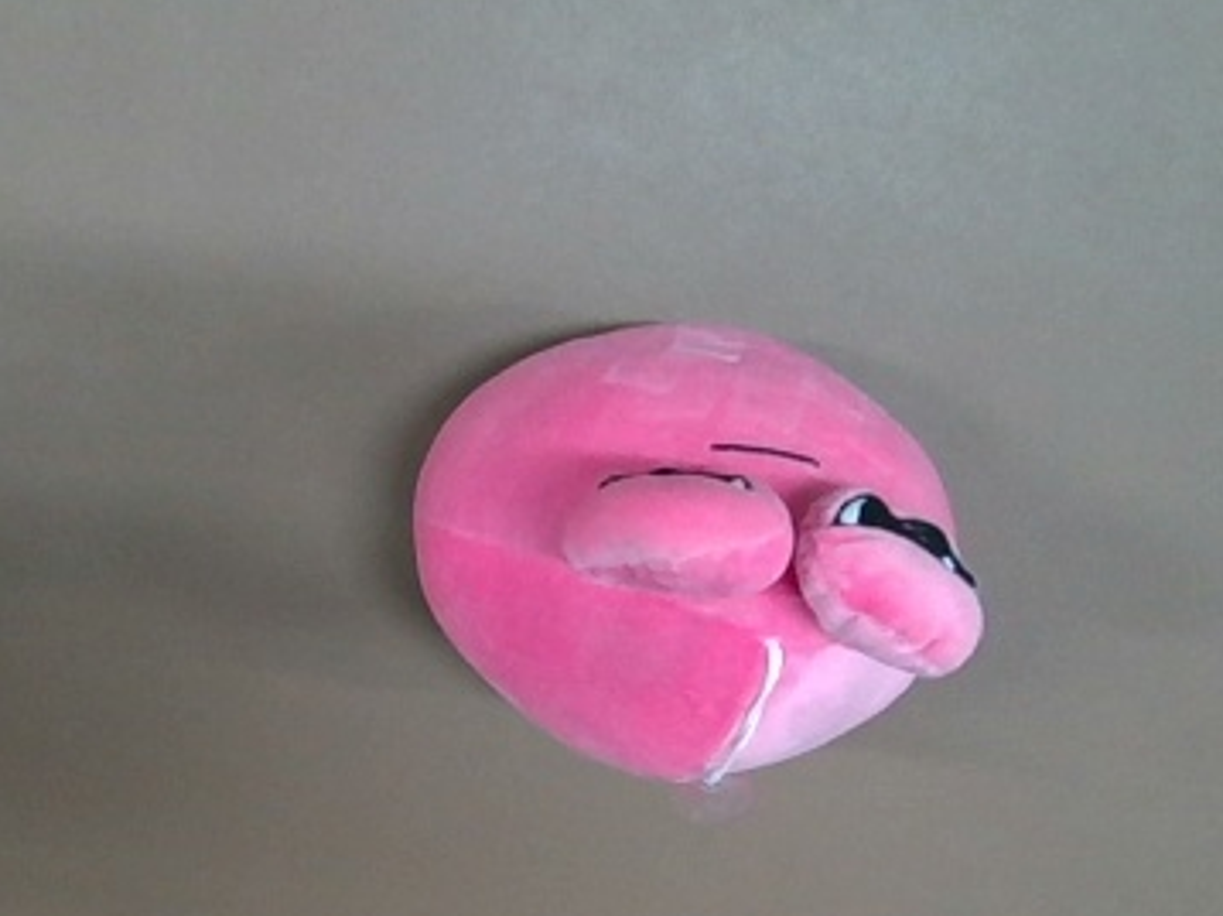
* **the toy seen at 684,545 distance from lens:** 33.8 cm.
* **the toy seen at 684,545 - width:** 16.3 cm.
